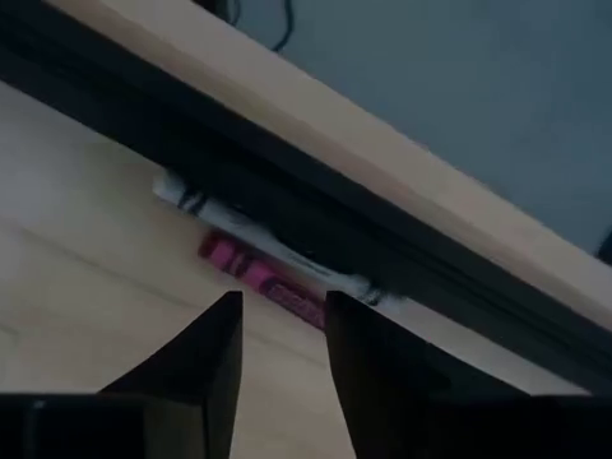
1. Which has less clearance from the photo's bottom edge, the red-pink crayon seen at 264,276 or the black rail seen at 218,140?
A. the red-pink crayon B. the black rail
A
2. For a loop over y counting up from 0 in top-left-origin pixel coordinates, which is reached first, the black rail seen at 218,140 or the silver-grey crayon seen at 258,236?
A. the black rail B. the silver-grey crayon
A
